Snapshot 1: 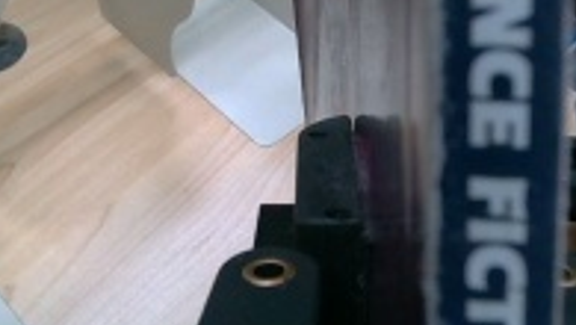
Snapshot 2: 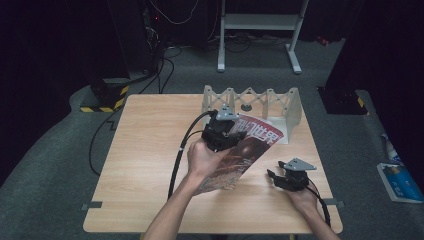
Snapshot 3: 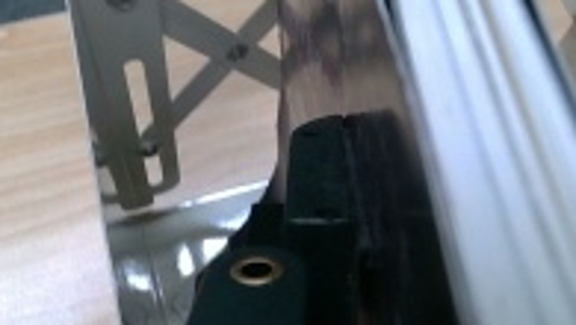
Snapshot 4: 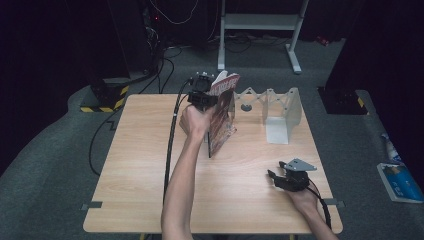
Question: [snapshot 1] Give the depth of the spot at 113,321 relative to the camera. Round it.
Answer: The depth is 13 inches.

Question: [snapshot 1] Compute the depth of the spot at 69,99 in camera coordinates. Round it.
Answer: Its depth is about 16 inches.

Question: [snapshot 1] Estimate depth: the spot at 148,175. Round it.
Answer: Looks like 15 inches.

